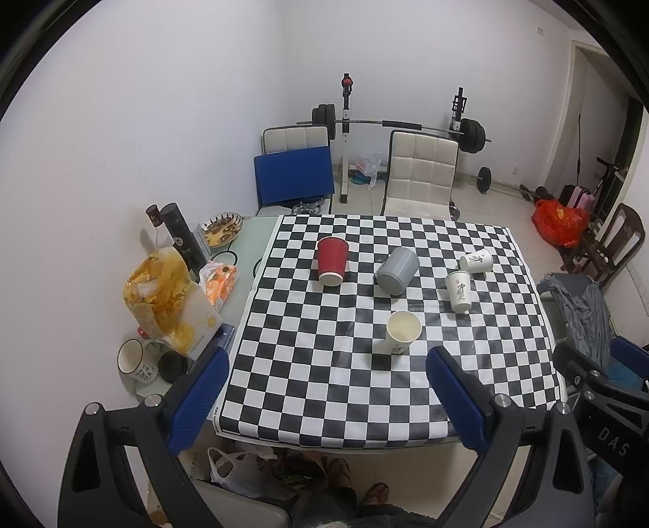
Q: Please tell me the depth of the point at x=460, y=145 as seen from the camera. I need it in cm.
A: 179.4 cm.
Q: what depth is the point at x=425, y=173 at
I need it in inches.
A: 51.0 in.
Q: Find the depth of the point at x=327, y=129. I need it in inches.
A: 50.7 in.
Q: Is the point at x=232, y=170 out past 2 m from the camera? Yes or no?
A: No.
